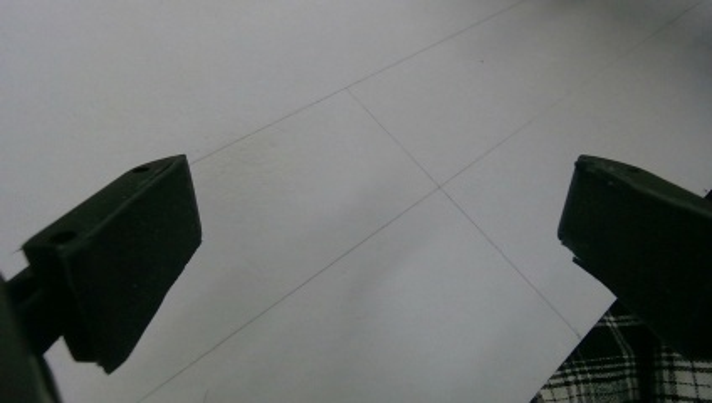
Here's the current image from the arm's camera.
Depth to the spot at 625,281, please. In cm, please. It's roughly 7.3 centimeters from the lens.
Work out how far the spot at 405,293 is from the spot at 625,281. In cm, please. That's roughly 12.1 centimeters.
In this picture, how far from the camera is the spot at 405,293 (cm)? 18.6 centimeters, roughly.
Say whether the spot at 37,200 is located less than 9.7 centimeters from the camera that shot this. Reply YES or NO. NO.
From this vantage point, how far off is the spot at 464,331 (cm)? 18.1 centimeters.
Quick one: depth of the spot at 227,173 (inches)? The camera is 8.1 inches from the spot at 227,173.
